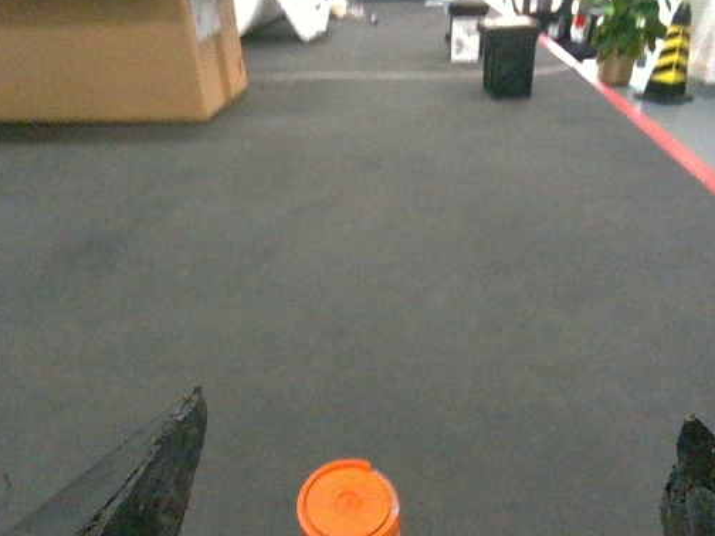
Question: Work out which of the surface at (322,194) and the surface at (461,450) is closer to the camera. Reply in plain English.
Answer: Pretty sure it's the surface at (461,450).

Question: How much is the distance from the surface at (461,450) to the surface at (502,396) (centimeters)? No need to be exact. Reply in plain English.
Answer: Roughly 6 centimeters in a straight line.

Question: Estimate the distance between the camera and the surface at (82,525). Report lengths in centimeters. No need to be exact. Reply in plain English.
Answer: Roughly 7 centimeters.

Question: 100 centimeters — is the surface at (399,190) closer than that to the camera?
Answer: yes

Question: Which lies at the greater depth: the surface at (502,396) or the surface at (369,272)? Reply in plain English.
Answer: The more distant is the surface at (369,272).

